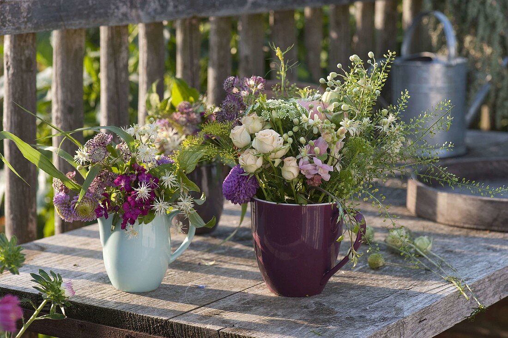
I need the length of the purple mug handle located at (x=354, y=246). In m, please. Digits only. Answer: 0.093
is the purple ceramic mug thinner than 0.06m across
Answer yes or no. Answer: No
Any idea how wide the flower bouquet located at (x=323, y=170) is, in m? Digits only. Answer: 0.267
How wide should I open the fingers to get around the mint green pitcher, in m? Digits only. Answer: 0.115
